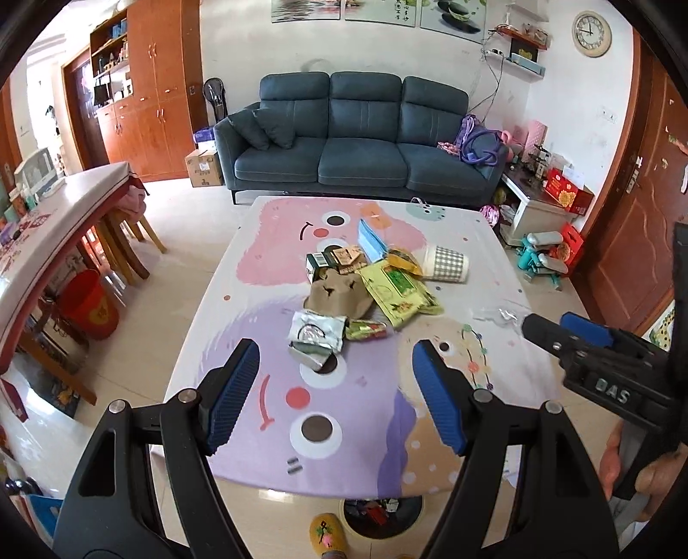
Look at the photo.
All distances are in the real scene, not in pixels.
Distance of the spot at pixel (532, 126) relative to the spot at pixel (500, 238)?
=> 4.2 ft
Could you work out the distance between the spot at pixel (400, 77) and the spot at pixel (179, 132)?
=> 6.9 ft
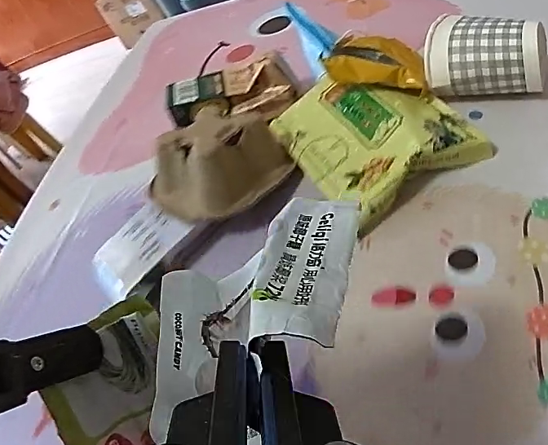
Distance of the spot at pixel (478, 69) relative to the spot at pixel (35, 330)?
=> 1.3 ft
Could you work out the distance between the spot at pixel (529, 307) and the spot at pixel (80, 95)?
=> 7.8 ft
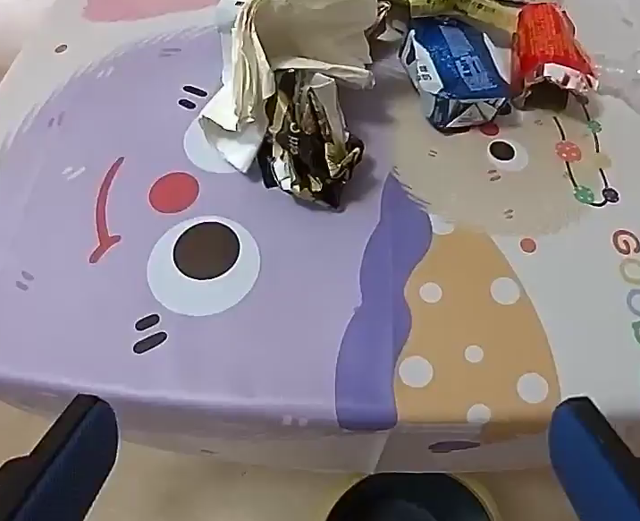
Distance of the spot at pixel (618, 317) relative to the spot at pixel (297, 251)?
=> 0.6 ft
Could you work out the distance between the spot at pixel (476, 364) and the spot at pixel (475, 75)?
=> 0.6 ft
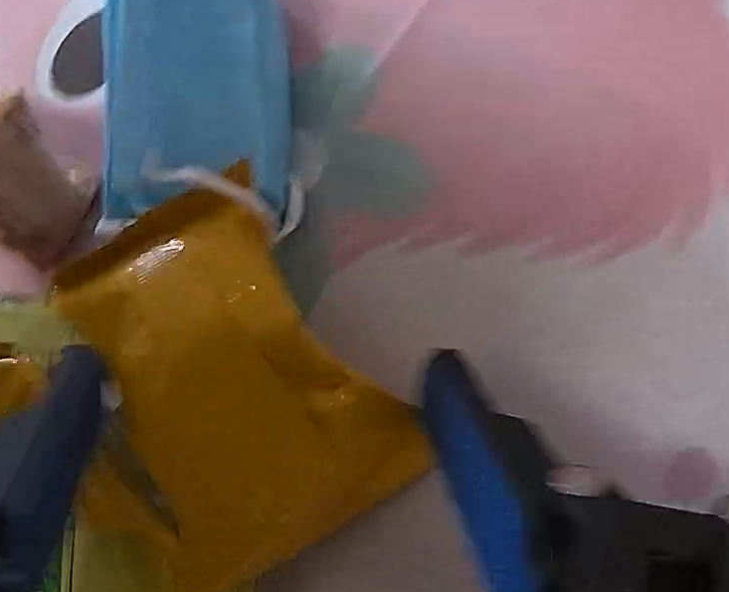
Distance of the spot at pixel (25, 43) relative to the spot at pixel (303, 224)?
=> 0.5 ft
Could you work out the distance between the spot at pixel (286, 226) and the spot at pixel (193, 427)?
=> 0.2 ft
